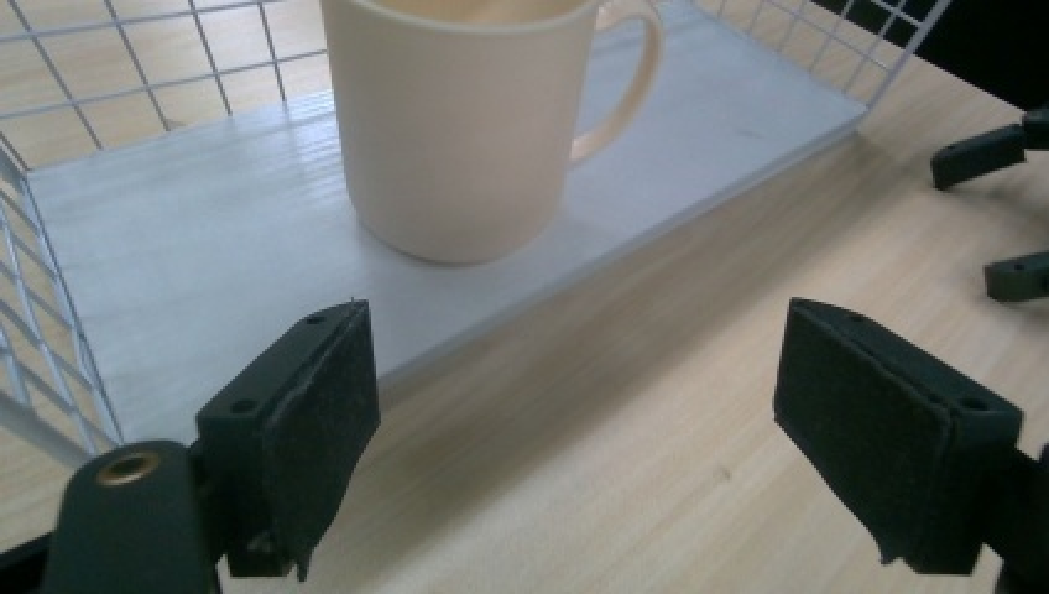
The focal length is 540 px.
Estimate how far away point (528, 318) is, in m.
0.212
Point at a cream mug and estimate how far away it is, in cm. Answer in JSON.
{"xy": [461, 70], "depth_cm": 13.8}
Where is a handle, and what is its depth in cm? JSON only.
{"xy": [587, 144], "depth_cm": 21.4}
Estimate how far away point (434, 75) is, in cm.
13.9
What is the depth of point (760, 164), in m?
0.268
